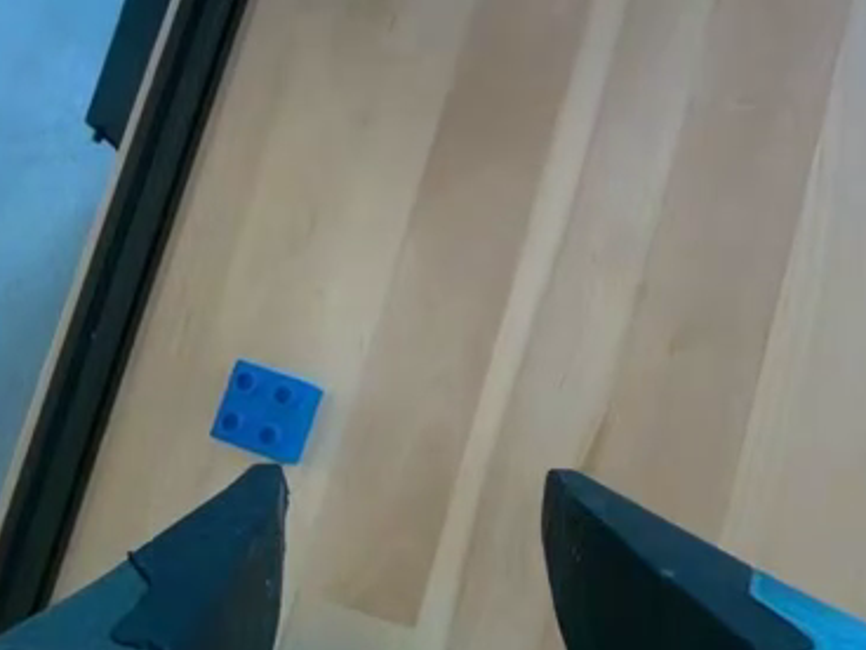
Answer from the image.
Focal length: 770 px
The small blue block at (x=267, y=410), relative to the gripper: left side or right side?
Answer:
Left.
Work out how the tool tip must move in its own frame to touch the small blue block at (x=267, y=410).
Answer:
4.2cm to the left, 5.9cm down, 17.3cm forward.
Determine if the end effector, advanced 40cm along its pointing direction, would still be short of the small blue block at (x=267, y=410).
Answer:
Nope.
